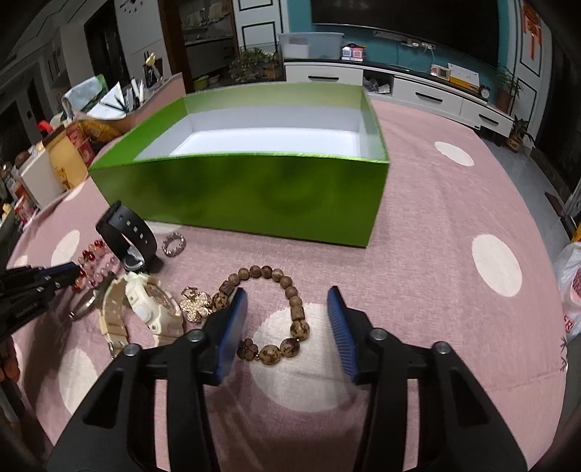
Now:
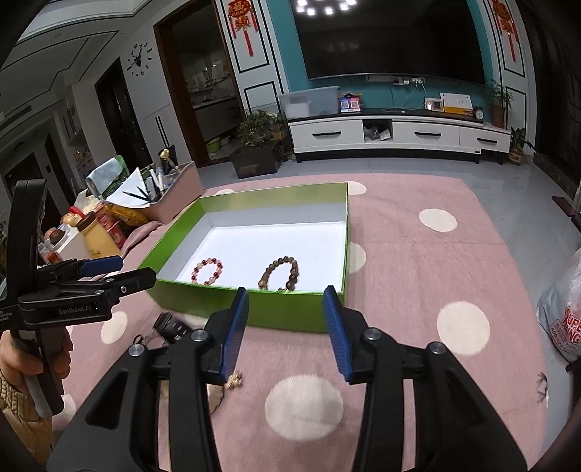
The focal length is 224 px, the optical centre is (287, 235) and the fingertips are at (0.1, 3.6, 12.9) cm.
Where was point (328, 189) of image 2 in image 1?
[340, 91]
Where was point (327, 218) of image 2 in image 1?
[336, 125]
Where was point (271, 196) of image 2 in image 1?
[271, 94]
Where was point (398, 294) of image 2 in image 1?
[425, 210]
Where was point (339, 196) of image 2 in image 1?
[352, 101]
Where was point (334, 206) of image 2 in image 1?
[346, 111]
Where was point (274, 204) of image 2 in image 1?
[273, 103]
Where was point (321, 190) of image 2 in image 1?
[331, 91]
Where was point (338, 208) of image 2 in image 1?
[350, 114]
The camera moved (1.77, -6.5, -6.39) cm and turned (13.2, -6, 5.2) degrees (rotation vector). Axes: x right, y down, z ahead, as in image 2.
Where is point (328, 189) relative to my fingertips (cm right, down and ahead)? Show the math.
Same point in image 1: (340, 91)
Lens distortion: too large to triangulate
Depth by eye: about 33.5 cm
Right of the camera: about 6.4 cm
Down from the camera: about -7.1 cm
From the fingertips = (right, down, depth) - fingertips = (6.4, -7.1, 33.5) - (0.1, 3.6, 12.9) = (6.3, -10.7, 20.6) cm
If I closed now, would that point be between the fingertips? no
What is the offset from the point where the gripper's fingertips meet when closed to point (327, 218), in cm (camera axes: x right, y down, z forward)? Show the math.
Same point in image 1: (336, 125)
Lens distortion: too large to triangulate
Depth by eye: about 36.8 cm
Right of the camera: about 6.7 cm
Down from the camera: about -2.9 cm
From the fingertips = (right, down, depth) - fingertips = (6.7, -2.9, 36.8) - (0.1, 3.6, 12.9) = (6.6, -6.5, 23.9) cm
If I closed now, would that point be between the fingertips? no
